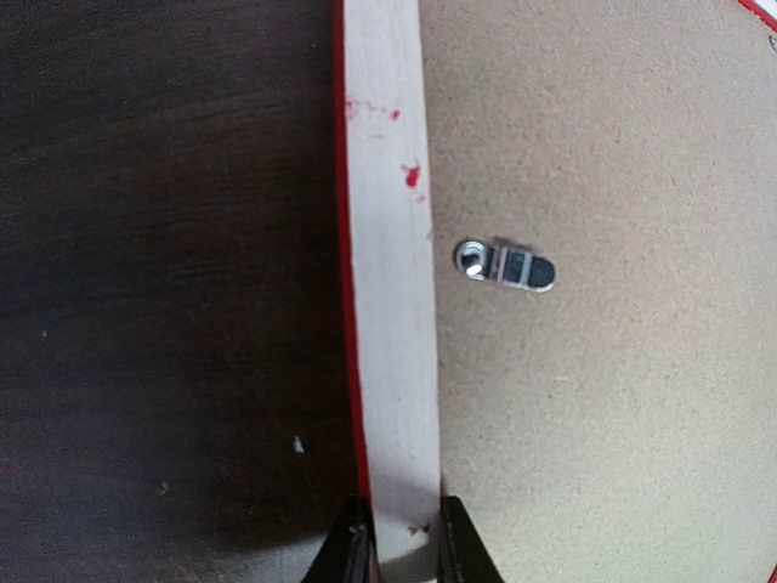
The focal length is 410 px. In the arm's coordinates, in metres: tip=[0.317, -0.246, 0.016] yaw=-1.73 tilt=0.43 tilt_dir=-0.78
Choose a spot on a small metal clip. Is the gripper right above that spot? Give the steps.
Small metal clip: at (508, 266)
Where the gripper would land: (402, 515)
Gap right in the picture: about 0.025 m
Gap up in the picture: about 0.062 m
Picture right, in the arm's axes = (cos(yaw), sin(yaw)) = (cos(-1.73), sin(-1.73)) = (-0.159, -0.987)
Picture up, in the arm's axes = (-sin(yaw), cos(yaw)) = (0.987, -0.159)
Move = gap right * picture right + gap up * picture up = 0.025 * (-0.159, -0.987) + 0.062 * (0.987, -0.159) = (0.057, -0.035) m
Target = tip + move = (0.317, -0.246) + (0.057, -0.035) = (0.374, -0.281) m
Length of the move = sqrt(0.057^2 + (-0.035)^2) = 0.067 m
Lined up (within 0.02 m)? 0.067 >= 0.02, so no
